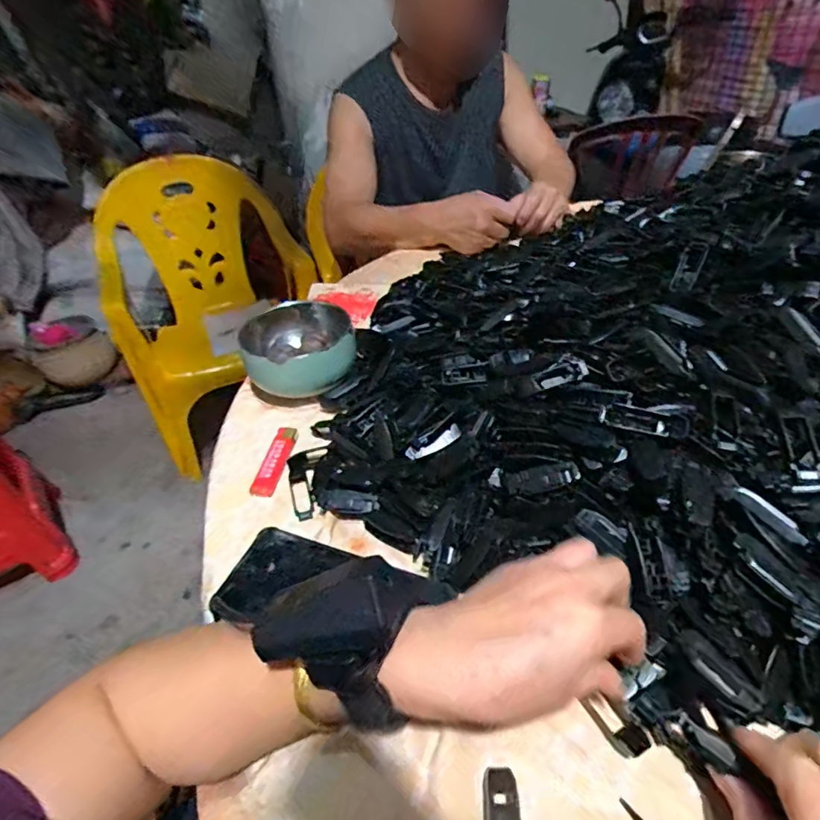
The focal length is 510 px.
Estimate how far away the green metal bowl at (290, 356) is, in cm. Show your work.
Opposite edges: (239, 349), (356, 349)
Physical size: about 12.8 cm
Size in the image = 356 - 239 = 117 px
Distance from the camera = focal length * physical size / size in the image = 510 * 12.8 / 117 = 55.8 cm
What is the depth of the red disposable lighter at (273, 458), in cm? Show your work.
Opposite edges: (291, 428), (258, 497)
Physical size: about 7.1 cm
Size in the image = sqrt((291 - 258)^2 + (497 - 428)^2) = 76 px
Distance from the camera = focal length * physical size / size in the image = 510 * 7.1 / 76 = 47.6 cm
